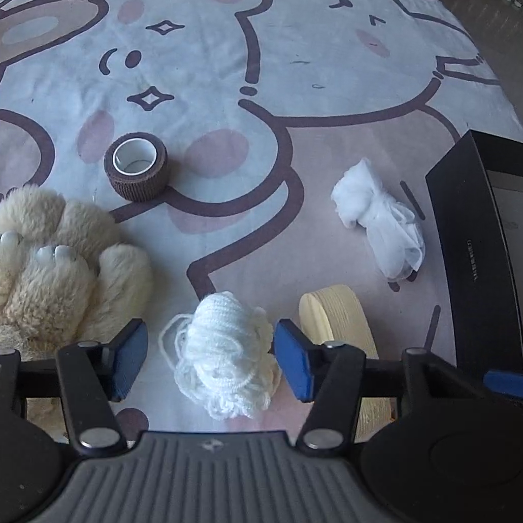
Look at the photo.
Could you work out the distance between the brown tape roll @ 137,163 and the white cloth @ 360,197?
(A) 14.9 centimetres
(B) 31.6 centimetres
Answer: A
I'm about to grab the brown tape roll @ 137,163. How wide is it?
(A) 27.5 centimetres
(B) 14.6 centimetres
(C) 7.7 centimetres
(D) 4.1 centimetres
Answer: D
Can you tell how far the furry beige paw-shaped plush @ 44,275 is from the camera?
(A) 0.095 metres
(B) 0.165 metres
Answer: B
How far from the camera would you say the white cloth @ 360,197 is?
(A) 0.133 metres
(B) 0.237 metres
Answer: B
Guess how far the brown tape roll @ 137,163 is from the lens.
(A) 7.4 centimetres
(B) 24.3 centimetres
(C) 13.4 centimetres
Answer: B
